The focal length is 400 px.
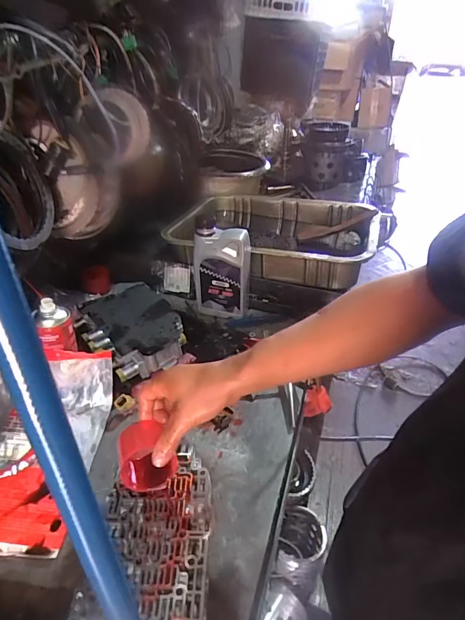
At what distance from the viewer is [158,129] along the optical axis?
33.03 inches

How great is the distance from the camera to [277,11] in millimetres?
1492

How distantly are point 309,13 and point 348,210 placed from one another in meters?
1.004

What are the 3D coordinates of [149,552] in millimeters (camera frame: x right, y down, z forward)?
(-95, 276, 459)

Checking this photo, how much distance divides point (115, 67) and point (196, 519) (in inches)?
32.23

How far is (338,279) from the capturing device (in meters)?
0.835

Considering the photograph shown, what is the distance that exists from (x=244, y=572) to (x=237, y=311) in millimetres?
498

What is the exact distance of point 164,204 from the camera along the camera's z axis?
42.10 inches

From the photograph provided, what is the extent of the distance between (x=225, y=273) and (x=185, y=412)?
438mm

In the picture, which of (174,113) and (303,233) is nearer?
(174,113)

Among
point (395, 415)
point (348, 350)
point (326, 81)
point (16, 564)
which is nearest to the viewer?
point (348, 350)

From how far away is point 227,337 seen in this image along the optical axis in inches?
31.81

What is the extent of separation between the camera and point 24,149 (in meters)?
0.634

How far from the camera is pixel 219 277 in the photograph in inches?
32.99

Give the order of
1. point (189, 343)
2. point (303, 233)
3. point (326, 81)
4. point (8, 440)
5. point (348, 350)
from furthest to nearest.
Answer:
1. point (326, 81)
2. point (303, 233)
3. point (189, 343)
4. point (8, 440)
5. point (348, 350)

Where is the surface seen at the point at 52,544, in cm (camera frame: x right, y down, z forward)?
(-23.6, 30.8, 52.6)

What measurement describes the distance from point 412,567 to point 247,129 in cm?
133.1

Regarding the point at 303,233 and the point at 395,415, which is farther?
the point at 395,415

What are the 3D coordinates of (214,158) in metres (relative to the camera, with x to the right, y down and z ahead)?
(-0.056, -0.476, 1.264)

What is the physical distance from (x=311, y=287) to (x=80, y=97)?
1.834 ft

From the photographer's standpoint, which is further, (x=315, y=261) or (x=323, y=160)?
(x=323, y=160)

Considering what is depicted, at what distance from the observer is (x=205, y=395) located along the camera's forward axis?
0.435 metres

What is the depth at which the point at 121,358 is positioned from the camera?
728mm
